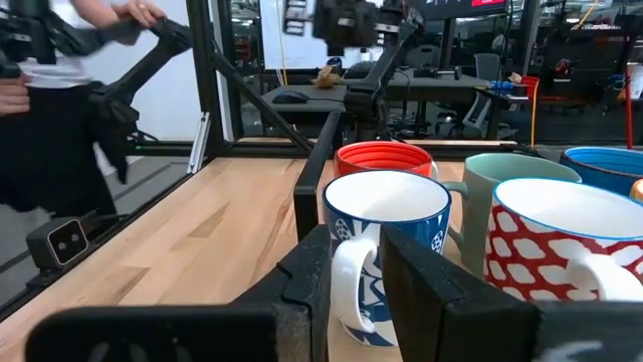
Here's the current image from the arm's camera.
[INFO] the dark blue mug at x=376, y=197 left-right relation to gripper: right
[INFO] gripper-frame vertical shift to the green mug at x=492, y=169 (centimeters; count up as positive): -4.3
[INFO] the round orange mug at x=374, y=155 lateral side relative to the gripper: right
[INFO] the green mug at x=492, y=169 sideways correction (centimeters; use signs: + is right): 14.9
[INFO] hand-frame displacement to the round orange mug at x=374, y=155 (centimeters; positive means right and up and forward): (3.6, -3.3, 21.9)
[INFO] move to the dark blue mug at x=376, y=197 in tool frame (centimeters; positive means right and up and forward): (2.2, -3.2, 10.9)
